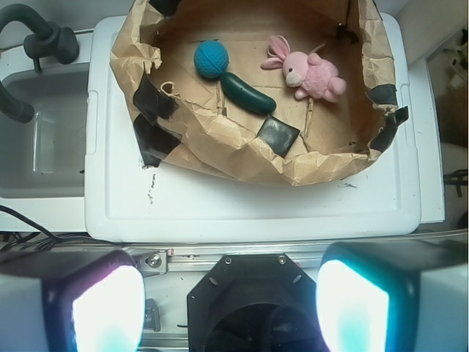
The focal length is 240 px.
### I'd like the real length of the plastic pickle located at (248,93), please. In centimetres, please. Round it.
I'd guess 7 centimetres.

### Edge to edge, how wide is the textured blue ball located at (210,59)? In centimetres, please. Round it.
Roughly 4 centimetres.

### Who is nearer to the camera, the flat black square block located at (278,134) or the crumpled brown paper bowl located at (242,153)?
It's the crumpled brown paper bowl.

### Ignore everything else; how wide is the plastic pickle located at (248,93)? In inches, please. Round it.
About 1 inch.

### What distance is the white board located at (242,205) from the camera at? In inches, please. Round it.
11 inches, roughly.

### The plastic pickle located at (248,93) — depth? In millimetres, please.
277 millimetres from the camera.

